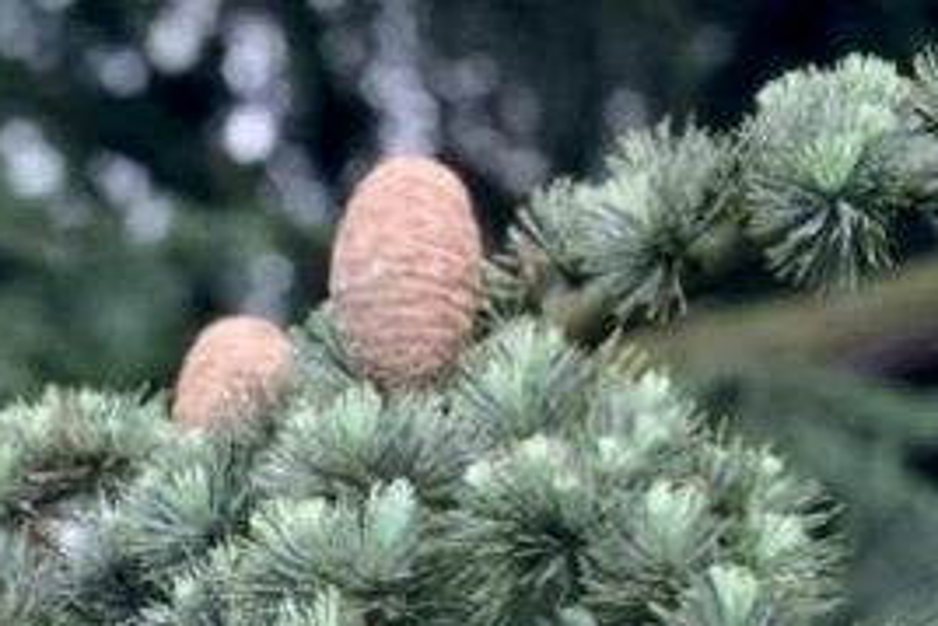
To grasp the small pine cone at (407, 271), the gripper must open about 0.05 m.
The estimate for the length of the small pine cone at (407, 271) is 0.07 m.
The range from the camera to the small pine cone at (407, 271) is 1.56 m.
